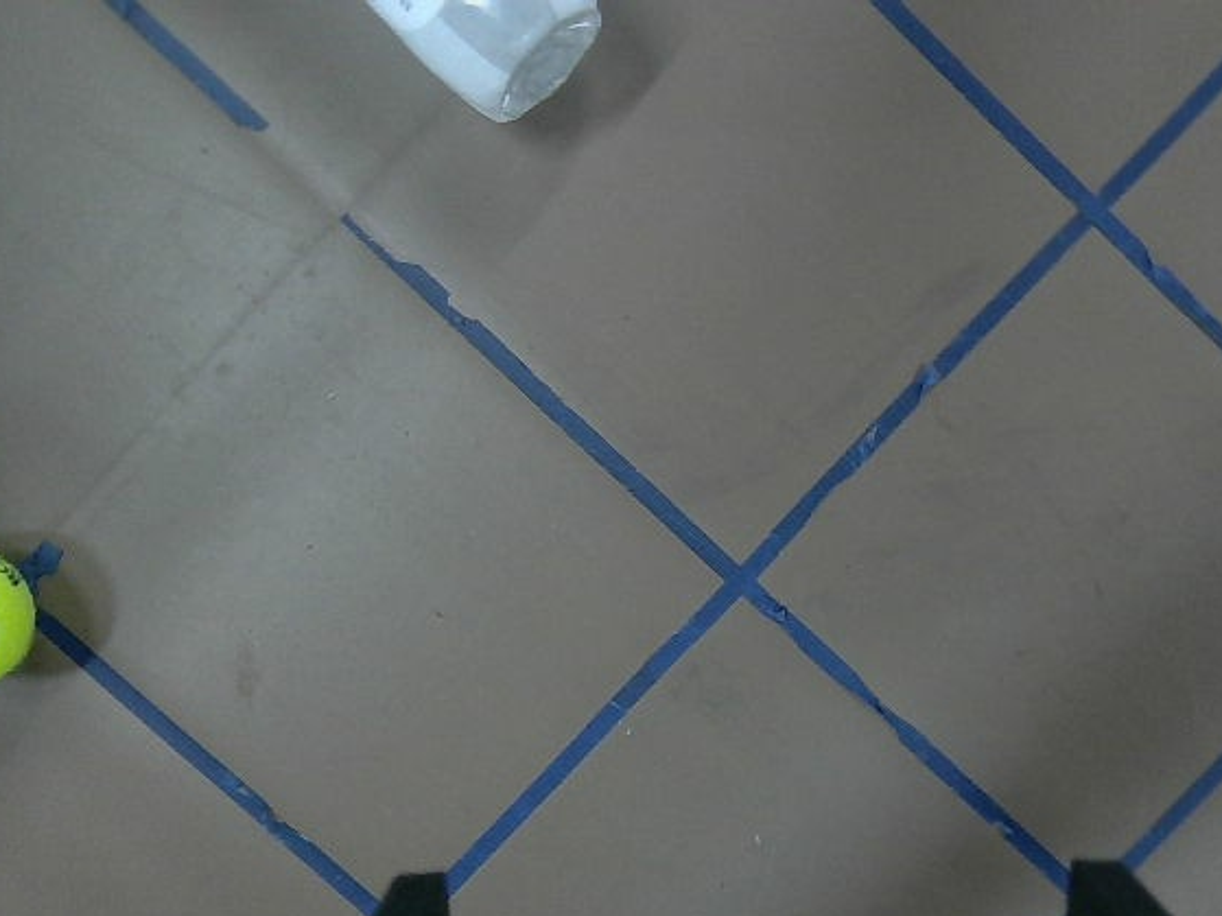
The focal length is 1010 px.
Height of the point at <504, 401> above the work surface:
0 cm
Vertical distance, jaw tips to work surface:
32 cm
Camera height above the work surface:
48 cm
